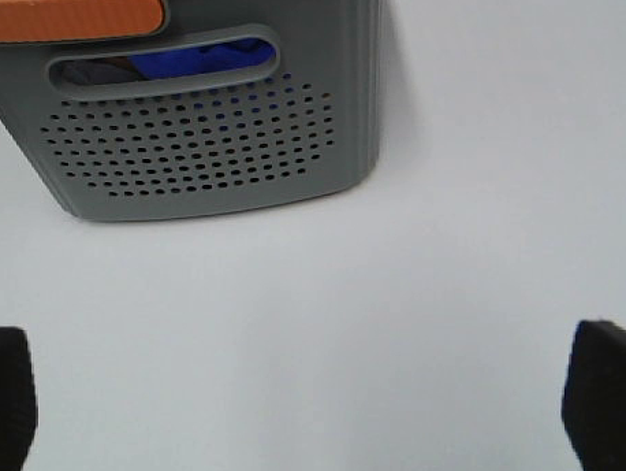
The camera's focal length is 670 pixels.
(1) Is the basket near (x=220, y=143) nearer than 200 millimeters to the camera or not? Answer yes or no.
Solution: No.
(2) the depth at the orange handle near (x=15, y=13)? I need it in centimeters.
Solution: 30.5 centimeters.
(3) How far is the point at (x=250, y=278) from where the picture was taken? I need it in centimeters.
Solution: 43.2 centimeters.
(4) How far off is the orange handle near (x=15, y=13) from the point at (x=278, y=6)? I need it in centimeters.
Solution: 12.2 centimeters.
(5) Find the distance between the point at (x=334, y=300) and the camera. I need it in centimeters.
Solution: 41.7 centimeters.
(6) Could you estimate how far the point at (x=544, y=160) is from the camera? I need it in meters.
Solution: 0.469 meters.
